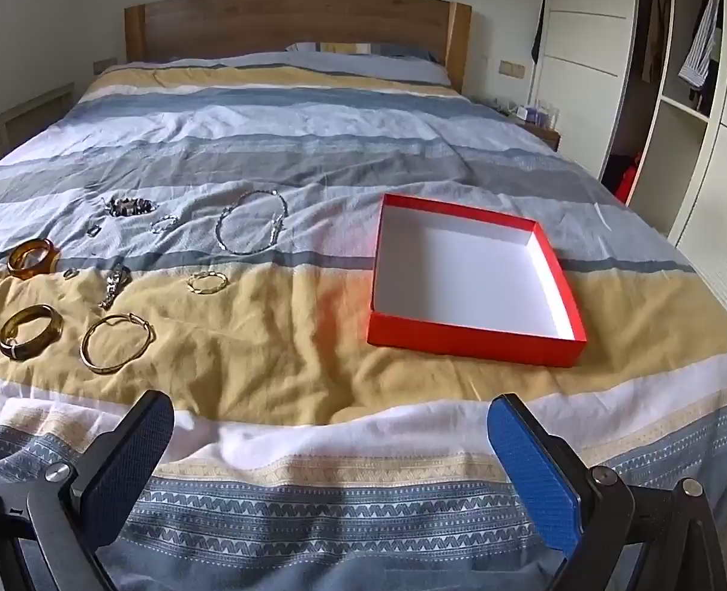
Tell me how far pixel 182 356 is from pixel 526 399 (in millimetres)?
277

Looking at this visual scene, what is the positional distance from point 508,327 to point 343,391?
0.594 ft

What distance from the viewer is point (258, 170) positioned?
55.9cm

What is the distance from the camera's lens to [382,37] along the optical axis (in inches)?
61.91

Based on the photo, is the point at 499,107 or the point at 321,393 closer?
the point at 321,393

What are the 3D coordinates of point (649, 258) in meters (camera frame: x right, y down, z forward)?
(0.472, -0.057, 0.472)

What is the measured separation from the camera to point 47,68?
116.3 cm

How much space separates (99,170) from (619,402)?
0.844 meters

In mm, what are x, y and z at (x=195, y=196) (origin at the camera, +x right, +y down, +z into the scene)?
(-235, -140, 471)

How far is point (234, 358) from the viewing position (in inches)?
10.72

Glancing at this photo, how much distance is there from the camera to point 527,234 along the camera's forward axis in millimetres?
448

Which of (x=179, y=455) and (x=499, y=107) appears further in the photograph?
(x=499, y=107)

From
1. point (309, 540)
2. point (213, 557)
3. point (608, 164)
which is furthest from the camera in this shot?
point (608, 164)

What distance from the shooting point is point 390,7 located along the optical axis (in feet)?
4.837

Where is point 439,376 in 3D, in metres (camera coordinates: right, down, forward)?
(0.062, 0.065, 0.292)

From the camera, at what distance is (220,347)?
277mm

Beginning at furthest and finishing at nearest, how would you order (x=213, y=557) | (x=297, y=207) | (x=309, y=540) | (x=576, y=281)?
(x=297, y=207)
(x=576, y=281)
(x=309, y=540)
(x=213, y=557)

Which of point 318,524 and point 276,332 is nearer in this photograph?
point 318,524

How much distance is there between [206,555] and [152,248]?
0.339m

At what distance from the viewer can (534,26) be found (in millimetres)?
1587

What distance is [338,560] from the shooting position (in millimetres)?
161

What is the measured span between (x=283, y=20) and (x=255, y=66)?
1.423 ft

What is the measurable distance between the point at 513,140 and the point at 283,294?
2.745 feet
